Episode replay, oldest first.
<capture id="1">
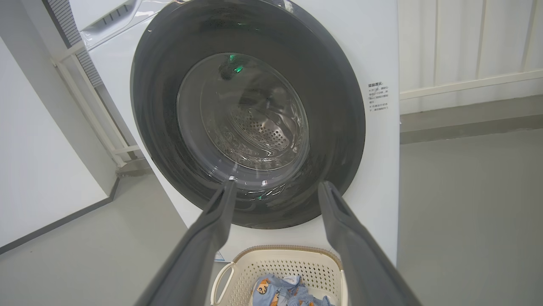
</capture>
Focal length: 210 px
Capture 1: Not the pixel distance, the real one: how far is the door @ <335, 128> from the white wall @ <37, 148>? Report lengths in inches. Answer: 72.4 in
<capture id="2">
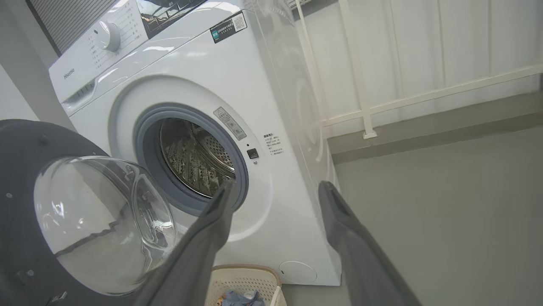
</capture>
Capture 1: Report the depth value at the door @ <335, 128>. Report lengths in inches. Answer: 13.8 in
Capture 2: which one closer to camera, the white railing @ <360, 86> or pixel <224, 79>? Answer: pixel <224, 79>
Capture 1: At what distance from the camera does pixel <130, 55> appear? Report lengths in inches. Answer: 16.5 in
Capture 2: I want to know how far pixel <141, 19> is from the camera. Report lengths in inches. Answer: 15.1 in
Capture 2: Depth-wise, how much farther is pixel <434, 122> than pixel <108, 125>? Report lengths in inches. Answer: 22.3 in
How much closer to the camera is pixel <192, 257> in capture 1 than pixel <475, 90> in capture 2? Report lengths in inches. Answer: 39.0 in
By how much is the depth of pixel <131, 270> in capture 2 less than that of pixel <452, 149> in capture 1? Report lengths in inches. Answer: 21.2 in
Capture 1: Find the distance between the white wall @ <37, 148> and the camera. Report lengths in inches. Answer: 50.2 in
